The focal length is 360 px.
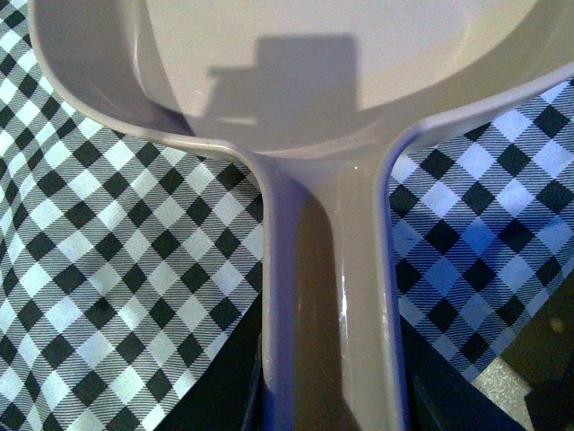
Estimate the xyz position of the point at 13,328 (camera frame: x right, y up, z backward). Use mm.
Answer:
(-118, -46, -153)

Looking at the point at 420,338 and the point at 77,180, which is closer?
the point at 420,338

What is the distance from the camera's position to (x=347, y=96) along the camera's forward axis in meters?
0.15

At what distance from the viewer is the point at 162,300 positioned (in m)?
0.15

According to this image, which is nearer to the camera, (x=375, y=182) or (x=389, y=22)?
(x=375, y=182)

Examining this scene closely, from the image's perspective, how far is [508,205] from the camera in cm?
13.8

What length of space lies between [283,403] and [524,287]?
0.377 ft

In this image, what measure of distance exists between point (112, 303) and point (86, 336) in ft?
0.05

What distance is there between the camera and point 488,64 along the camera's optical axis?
141 millimetres

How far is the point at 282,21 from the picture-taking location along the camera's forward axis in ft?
0.54

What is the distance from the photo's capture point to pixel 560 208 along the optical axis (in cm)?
13.6

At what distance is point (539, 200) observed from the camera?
13.7cm

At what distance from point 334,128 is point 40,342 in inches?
5.99

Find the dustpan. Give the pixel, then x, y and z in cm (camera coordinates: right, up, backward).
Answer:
[322, 91], at (1.6, 5.7, -15.6)

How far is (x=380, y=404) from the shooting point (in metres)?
0.07

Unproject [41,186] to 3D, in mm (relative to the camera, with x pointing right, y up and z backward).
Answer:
(-113, 16, -164)

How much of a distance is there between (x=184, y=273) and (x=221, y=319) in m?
0.03

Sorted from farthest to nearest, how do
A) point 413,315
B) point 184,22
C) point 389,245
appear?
point 184,22, point 413,315, point 389,245
